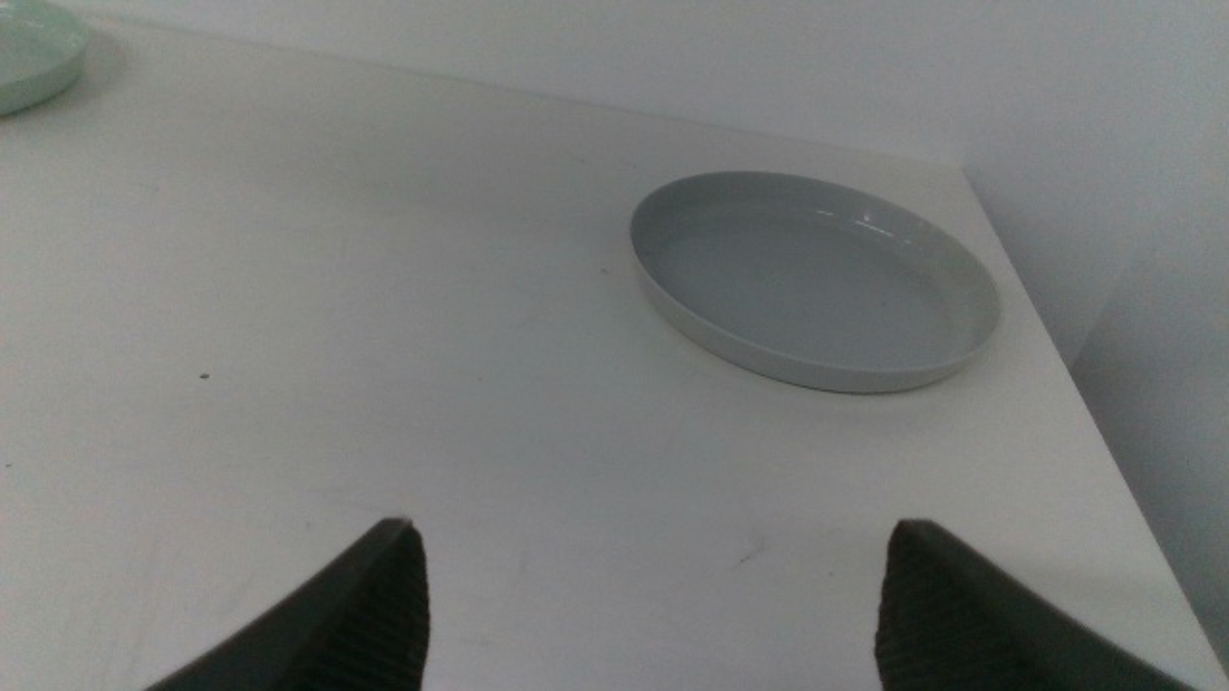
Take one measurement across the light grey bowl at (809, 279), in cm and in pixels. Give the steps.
Actual size ≈ 18.0 cm
Edges: (632, 238), (993, 328)
Size in the image = √((993 − 632)² + (328 − 238)²) = 372 px
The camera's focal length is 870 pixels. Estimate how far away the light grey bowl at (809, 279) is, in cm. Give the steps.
Depth = focal length × actual size / size in the image = 870 × 18.0 / 372 = 42.1 cm
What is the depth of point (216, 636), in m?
0.244
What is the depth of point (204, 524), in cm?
27.4
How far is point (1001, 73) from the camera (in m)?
0.574
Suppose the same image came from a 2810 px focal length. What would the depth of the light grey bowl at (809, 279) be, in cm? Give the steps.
Depth = focal length × actual size / size in the image = 2810 × 18.0 / 372 = 136.0 cm
